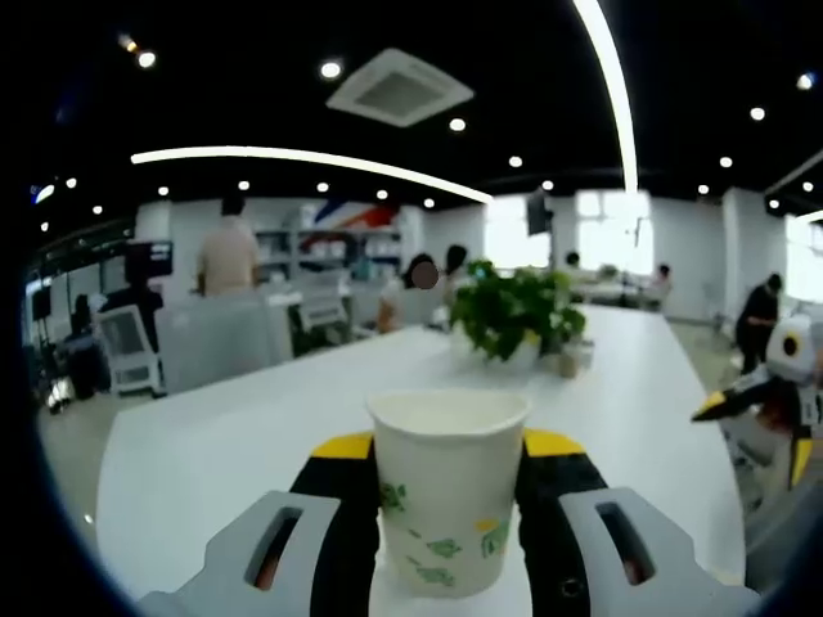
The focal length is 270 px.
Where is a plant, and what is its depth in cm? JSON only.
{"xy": [498, 309], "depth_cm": 63.3}
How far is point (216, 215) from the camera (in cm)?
333.7
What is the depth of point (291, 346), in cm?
243.7
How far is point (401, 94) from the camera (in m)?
1.68
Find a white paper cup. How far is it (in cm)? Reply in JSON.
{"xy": [446, 444], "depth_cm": 7.6}
